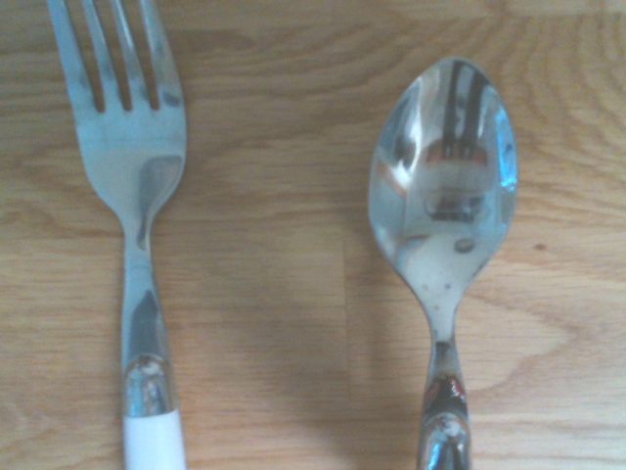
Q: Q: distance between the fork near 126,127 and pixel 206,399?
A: 78 millimetres
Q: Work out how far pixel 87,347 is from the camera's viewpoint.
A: 166 millimetres
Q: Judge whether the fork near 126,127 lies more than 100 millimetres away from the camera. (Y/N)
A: Y
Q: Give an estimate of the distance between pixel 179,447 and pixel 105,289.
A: 47 millimetres
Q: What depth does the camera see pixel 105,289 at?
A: 165 millimetres
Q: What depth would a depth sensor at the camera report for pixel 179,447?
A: 158 millimetres
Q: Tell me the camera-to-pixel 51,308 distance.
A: 165 millimetres
